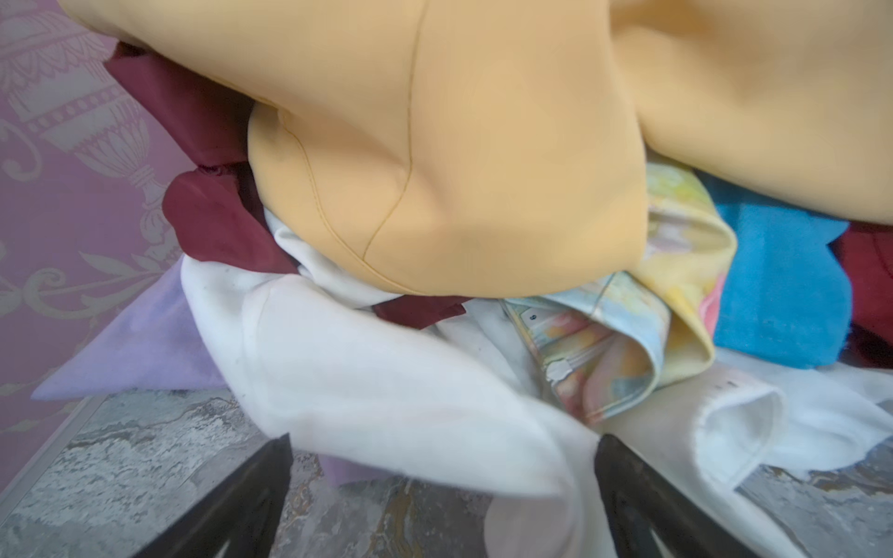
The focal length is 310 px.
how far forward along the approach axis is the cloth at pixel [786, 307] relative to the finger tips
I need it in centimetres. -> The cloth at pixel [786, 307] is 5.6 centimetres ahead.
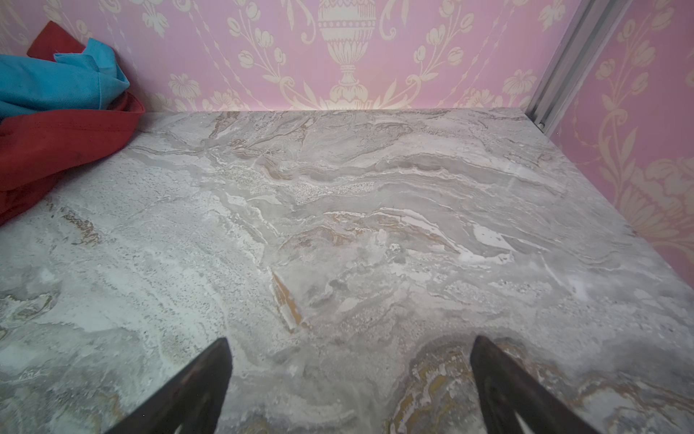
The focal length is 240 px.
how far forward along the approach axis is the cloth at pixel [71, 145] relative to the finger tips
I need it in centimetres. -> The cloth at pixel [71, 145] is 21.8 centimetres ahead.
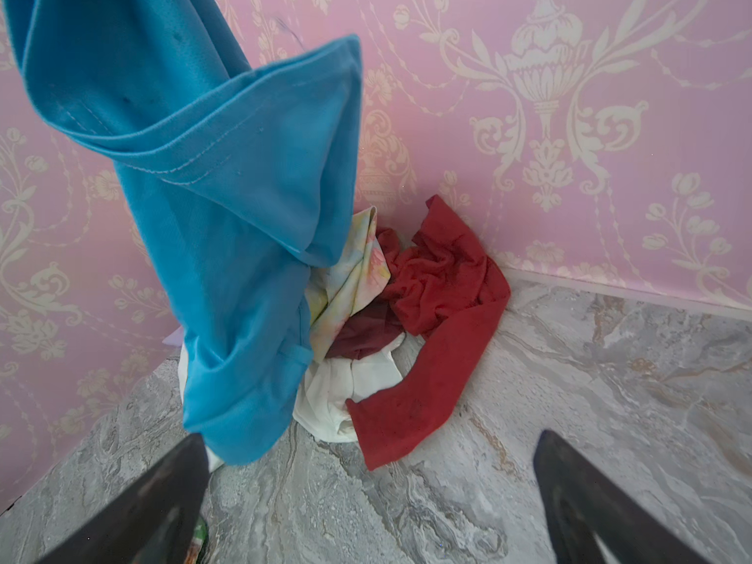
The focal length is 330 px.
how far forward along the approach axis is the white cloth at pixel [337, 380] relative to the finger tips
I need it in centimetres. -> The white cloth at pixel [337, 380] is 26.3 centimetres ahead.
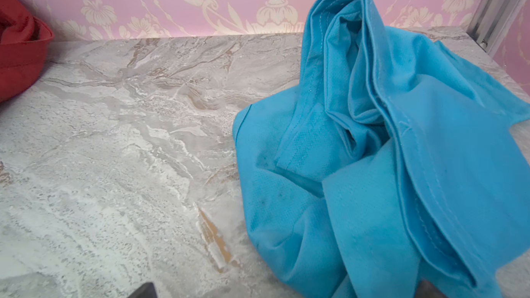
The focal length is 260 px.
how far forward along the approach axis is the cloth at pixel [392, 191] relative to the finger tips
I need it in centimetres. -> The cloth at pixel [392, 191] is 4.8 centimetres ahead.
